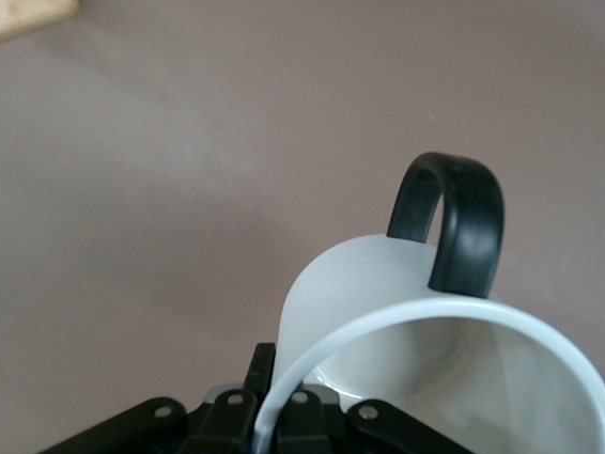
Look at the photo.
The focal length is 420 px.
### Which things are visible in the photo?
The photo shows a white mug with a black handle, black gripper fingers, a plain surface and part of a pale beige object in the upper left corner.

### Give me the range from the camera to the cup located at (439, 381). [m] Round it.
0.18 m

### What's the distance between the spot at pixel (425, 123) and the spot at pixel (155, 263) in m? Round it.
0.29 m

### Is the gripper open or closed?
The gripper is closed on the object it is holding.

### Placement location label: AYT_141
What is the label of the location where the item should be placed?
AYT_141

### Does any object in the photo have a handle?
Yes, one does.

### what's the real distance the cup located at (439, 381) to the spot at pixel (84, 329)
[m] Round it.
0.36 m

